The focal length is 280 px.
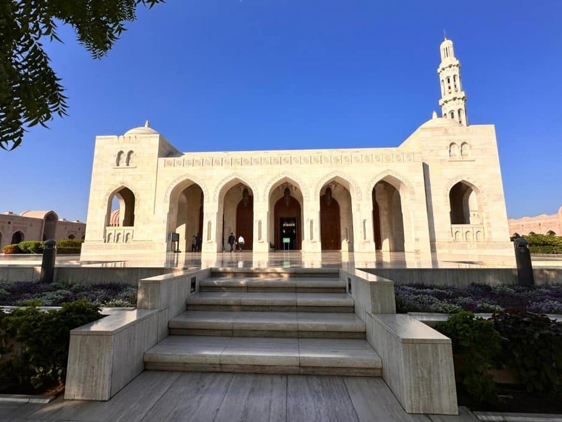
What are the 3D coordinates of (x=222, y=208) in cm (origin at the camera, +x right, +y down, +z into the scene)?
(-389, -15, 1876)

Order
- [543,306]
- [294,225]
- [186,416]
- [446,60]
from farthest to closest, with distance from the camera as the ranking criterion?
[446,60] > [294,225] > [543,306] > [186,416]

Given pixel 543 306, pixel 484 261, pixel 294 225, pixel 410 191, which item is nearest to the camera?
pixel 543 306

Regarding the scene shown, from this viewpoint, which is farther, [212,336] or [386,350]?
[212,336]

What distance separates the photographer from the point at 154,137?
62.0 feet

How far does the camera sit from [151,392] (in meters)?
2.60

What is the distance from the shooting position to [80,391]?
8.22 ft

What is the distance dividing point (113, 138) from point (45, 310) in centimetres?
1859

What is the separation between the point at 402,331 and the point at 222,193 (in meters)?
16.7

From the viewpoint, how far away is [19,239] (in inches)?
1373

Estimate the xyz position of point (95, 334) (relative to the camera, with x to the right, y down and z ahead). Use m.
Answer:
(-1.69, 1.12, 2.57)

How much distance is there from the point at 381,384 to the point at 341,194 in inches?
782

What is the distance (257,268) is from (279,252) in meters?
11.3

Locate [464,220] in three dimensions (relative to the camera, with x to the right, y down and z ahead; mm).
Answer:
(14013, 700, 22183)

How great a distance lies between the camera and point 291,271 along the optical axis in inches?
221

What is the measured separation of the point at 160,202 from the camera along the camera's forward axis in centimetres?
1815

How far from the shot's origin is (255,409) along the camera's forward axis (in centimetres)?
235

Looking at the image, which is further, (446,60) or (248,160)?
(446,60)

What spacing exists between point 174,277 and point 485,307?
15.0ft

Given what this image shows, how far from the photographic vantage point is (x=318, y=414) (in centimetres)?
232

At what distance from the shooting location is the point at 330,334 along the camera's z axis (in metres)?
3.68

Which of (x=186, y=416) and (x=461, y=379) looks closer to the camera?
(x=186, y=416)

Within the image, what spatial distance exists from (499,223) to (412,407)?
19.7m
